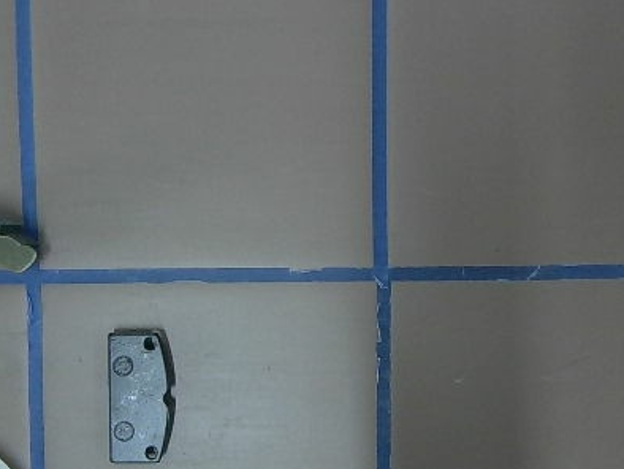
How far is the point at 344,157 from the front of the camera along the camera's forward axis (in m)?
0.500

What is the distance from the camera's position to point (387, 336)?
1.635 ft

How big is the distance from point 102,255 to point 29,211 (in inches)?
2.28

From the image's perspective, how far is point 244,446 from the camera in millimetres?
502

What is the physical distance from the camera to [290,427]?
50.1cm

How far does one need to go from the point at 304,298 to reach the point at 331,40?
0.174 meters

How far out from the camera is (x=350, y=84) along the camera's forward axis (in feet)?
1.639

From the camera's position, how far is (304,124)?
50.1cm

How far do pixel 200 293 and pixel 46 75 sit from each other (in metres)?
0.179

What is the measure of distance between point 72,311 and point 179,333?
75mm

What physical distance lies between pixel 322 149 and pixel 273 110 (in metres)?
0.042

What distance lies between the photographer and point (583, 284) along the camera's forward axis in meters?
0.494

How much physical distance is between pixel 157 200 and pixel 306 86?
0.127 m

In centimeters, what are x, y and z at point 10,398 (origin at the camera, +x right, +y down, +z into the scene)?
(-20.9, 11.4, 50.7)

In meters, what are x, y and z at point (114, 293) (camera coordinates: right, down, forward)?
(-0.135, 0.041, 0.505)

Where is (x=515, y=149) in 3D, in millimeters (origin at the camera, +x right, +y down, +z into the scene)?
(137, -57, 496)

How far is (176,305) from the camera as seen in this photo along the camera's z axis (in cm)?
50.3

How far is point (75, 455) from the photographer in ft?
1.659
